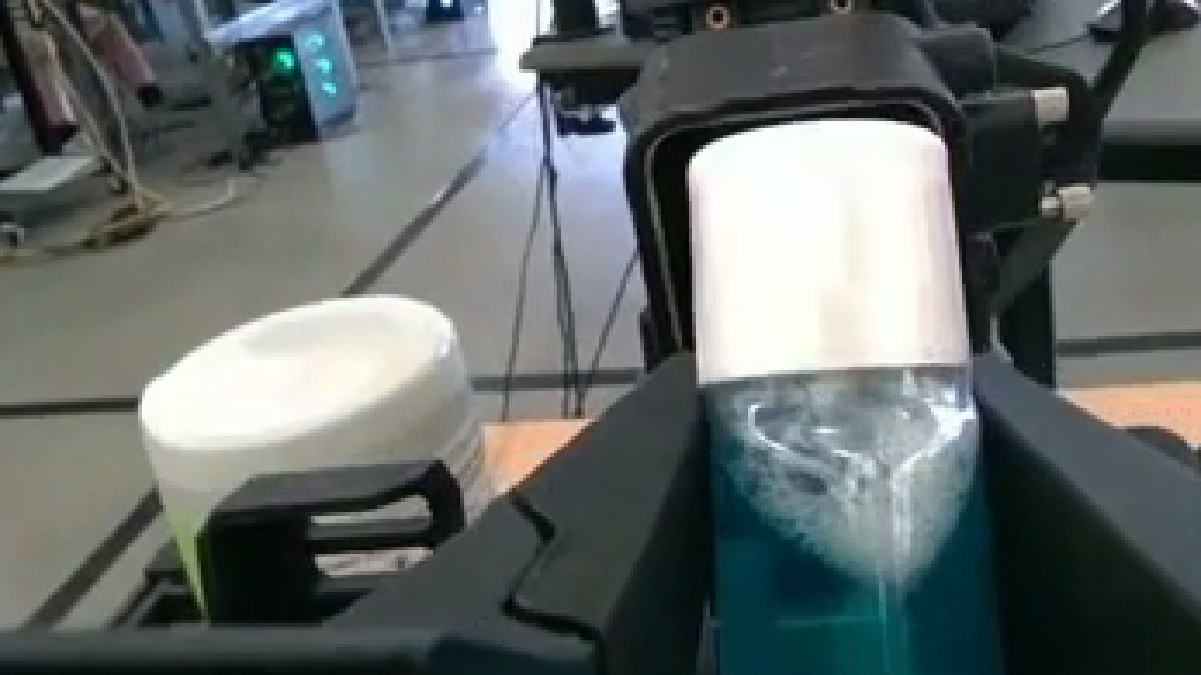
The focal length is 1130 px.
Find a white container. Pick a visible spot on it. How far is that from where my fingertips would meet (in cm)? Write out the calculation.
Where the fingertips would meet: pixel (822, 394), depth ≈ 11.0 cm
White container: pixel (330, 389), depth ≈ 35.8 cm
Ahead = object depth - fingertip depth = 35.8 - 11.0 = 24.8 cm
Right of the fingertips ≈ -13.4 cm
Down from the fingertips ≈ 4.2 cm
Total distance = √(ahead² + right² + down²) = √(24.8² + (-13.4)² + 4.2²) = 28.5 cm
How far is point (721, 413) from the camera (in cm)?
9.0
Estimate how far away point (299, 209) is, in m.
3.86
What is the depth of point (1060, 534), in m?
0.08
